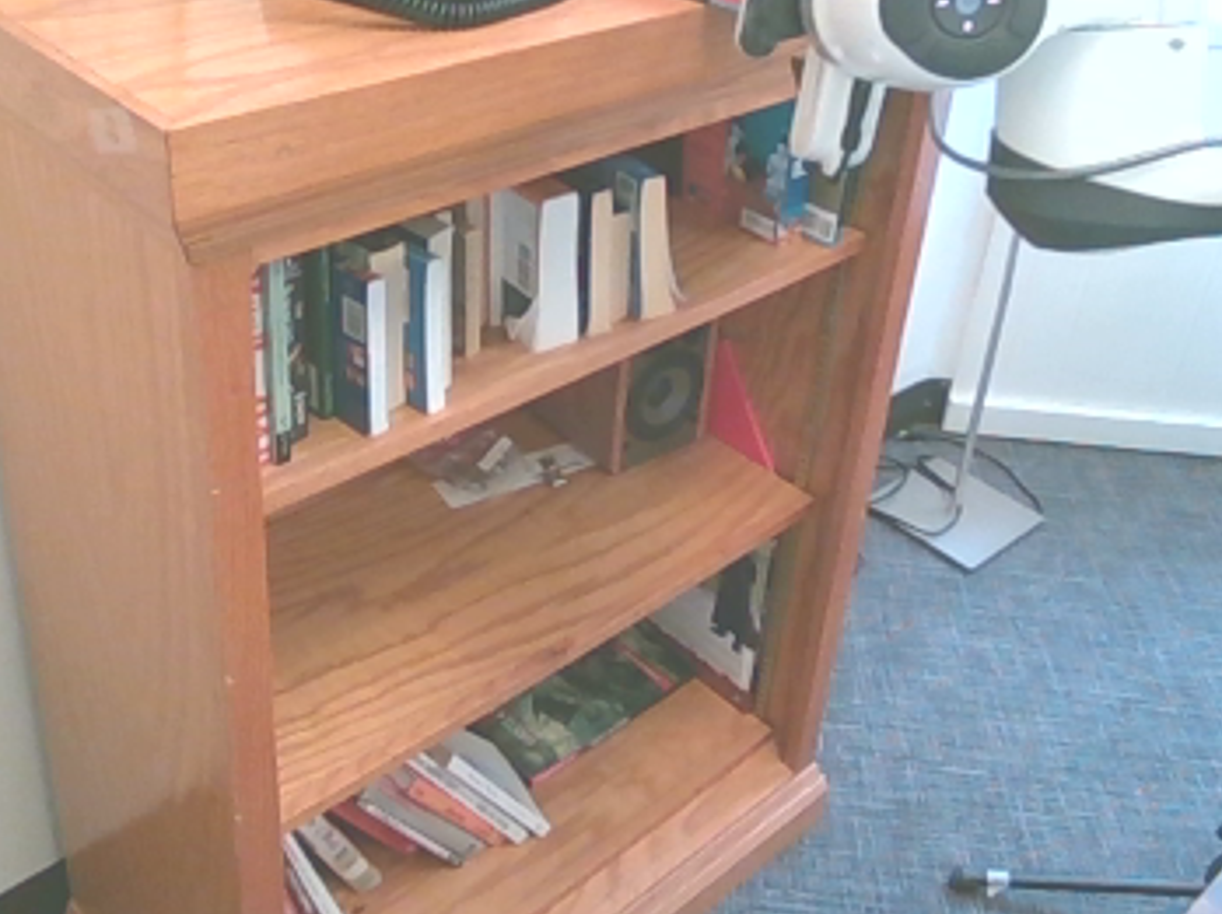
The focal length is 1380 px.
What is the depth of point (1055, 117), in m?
0.67
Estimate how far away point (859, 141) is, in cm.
80.4
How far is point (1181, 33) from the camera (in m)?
0.65
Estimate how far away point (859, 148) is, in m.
0.81
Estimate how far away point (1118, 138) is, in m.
0.65
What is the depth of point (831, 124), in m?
0.80
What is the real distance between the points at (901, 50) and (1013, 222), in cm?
12.8
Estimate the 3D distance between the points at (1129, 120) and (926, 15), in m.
0.12
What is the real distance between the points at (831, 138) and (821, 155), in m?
0.02
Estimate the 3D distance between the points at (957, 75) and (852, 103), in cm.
15.8
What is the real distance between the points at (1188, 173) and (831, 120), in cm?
20.6
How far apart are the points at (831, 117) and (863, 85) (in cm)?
2.9
